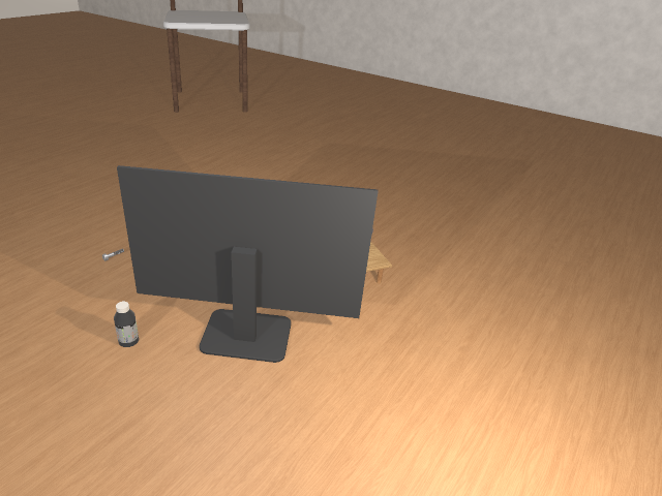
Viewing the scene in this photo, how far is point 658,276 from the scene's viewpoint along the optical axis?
172.7cm

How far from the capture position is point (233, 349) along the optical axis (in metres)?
1.256

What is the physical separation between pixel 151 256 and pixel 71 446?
44.3cm

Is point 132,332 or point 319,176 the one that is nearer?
point 132,332

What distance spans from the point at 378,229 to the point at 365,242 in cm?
70.7

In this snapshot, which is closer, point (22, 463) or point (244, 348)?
point (22, 463)

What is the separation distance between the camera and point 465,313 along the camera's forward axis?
1.476 m

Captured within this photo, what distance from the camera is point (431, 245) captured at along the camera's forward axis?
1775 mm

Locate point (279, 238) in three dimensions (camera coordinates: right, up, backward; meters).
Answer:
(-0.116, 0.022, -1.143)

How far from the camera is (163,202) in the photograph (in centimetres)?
111.0

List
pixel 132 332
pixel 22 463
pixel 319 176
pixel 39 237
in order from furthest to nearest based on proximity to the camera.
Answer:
pixel 319 176, pixel 39 237, pixel 132 332, pixel 22 463

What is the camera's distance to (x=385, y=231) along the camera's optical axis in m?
1.826

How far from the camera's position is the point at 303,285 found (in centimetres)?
121.1

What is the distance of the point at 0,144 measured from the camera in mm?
2216

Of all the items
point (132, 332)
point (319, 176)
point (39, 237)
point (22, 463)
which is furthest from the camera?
point (319, 176)

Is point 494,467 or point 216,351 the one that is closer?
point 494,467

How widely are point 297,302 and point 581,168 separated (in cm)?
182.0

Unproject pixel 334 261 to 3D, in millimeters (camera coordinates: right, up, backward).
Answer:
(8, -32, -1168)

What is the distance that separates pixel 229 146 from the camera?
7.834ft

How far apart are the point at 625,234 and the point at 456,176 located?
2.229 ft

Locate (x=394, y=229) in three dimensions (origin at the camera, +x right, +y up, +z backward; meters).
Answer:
(0.228, 0.065, -1.844)

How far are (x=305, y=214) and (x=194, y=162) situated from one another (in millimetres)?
1262

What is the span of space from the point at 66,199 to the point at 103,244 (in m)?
0.375
